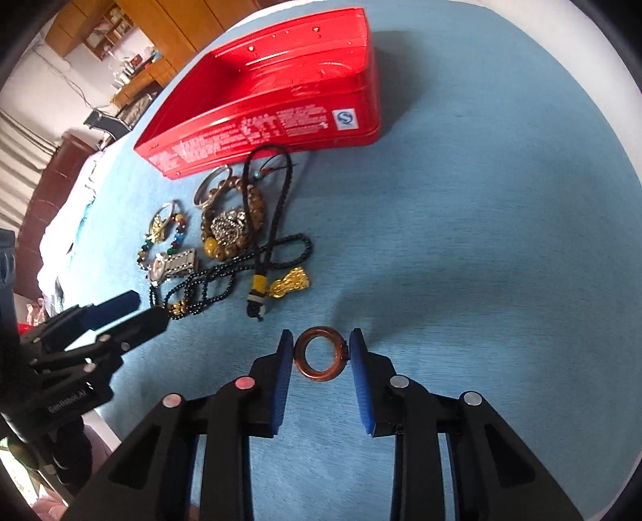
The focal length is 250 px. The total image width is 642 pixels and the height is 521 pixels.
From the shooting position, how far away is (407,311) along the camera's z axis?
13.0 cm

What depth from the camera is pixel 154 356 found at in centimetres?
17.3

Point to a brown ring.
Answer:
(320, 354)

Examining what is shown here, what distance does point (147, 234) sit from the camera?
8.39 inches

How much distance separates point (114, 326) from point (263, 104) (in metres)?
0.173

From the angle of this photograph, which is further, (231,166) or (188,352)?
(231,166)

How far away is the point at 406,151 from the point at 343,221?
0.074 metres

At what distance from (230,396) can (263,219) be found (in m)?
0.131

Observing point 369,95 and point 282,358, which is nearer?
point 282,358

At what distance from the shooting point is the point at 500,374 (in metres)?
0.103

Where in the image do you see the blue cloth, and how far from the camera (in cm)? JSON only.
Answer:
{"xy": [482, 241], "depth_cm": 12.7}

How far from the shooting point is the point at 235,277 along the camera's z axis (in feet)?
0.550

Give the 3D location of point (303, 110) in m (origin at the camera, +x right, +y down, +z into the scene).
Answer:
(-0.012, -0.110, 0.141)

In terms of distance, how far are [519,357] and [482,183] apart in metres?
0.117

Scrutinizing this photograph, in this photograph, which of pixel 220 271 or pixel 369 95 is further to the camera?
pixel 220 271

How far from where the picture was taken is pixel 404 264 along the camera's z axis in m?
0.138

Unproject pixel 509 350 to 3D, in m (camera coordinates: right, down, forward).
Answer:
(0.108, 0.045, 0.105)

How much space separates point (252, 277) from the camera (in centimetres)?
16.4

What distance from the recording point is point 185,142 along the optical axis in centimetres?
17.2
